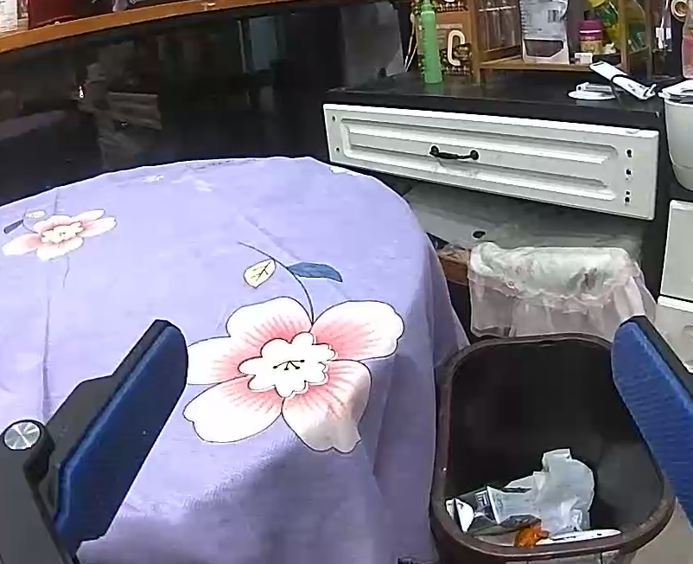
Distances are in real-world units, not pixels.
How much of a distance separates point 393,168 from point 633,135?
540mm

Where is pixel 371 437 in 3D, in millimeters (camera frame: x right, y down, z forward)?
(15, 102, 339)

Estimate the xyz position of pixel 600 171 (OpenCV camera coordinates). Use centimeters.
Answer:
(41.3, -16.8, 78.3)

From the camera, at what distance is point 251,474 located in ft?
0.895

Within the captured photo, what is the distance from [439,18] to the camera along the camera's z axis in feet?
3.819

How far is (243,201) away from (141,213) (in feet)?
0.467

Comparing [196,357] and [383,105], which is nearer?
[196,357]

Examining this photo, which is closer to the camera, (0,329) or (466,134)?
(0,329)

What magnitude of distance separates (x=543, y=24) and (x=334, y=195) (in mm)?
662

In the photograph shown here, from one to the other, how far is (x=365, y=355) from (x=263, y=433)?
3.56 inches

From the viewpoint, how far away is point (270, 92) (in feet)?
6.160

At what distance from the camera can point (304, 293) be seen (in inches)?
17.11

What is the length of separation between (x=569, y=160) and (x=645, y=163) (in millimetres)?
135

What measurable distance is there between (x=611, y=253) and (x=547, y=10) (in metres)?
0.510

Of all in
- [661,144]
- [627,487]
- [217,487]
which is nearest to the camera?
[217,487]

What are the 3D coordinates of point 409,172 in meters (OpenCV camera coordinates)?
(0.132, -0.230, 1.099)

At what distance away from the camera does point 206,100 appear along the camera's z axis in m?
1.861

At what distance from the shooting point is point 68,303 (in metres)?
0.460

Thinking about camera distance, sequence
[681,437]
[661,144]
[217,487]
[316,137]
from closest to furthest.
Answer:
[681,437] → [217,487] → [661,144] → [316,137]

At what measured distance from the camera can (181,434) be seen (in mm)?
299

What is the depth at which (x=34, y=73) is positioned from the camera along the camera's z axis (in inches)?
81.94

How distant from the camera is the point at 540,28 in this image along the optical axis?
0.946 m

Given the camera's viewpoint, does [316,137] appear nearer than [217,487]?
No
